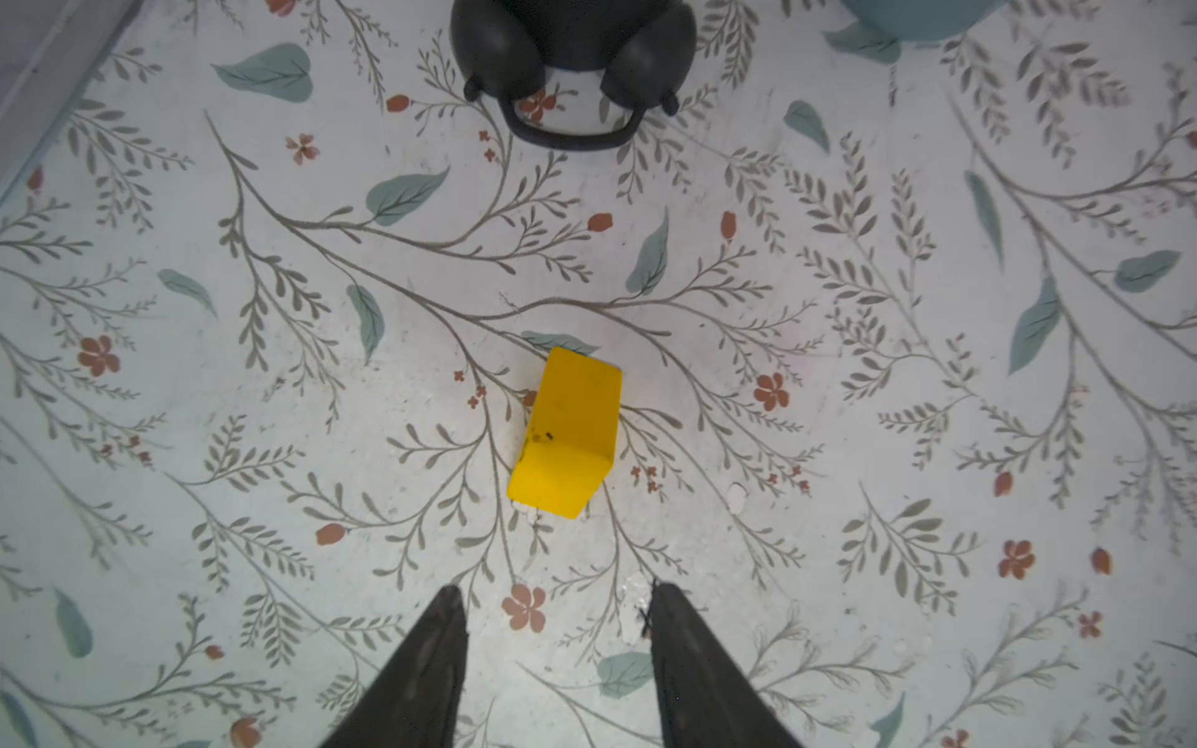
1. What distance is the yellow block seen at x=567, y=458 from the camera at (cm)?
13.7 cm
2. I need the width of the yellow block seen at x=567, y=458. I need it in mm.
29 mm
